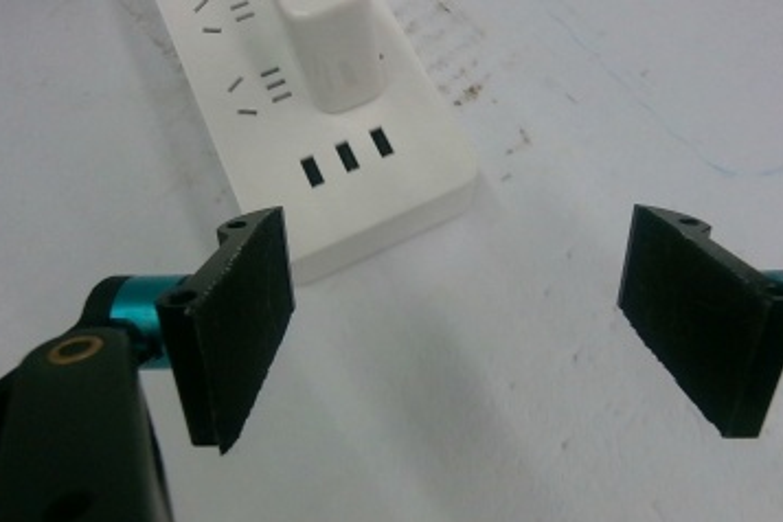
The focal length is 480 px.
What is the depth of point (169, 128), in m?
0.212
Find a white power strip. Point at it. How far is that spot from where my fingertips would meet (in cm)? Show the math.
Where the fingertips would meet: at (455, 290), depth ~ 11.2 cm
White power strip: at (365, 169), depth ~ 17.5 cm
Forward = object depth - fingertip depth = 17.5 - 11.2 = 6.3 cm
Right of the fingertips ~ -2.8 cm
Down from the fingertips ~ -4.1 cm
Distance = sqrt(forward**2 + right**2 + down**2) = sqrt(6.3**2 + (-2.8)**2 + (-4.1)**2) = 8.0 cm
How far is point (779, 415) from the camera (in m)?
0.182
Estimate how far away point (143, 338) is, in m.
0.079
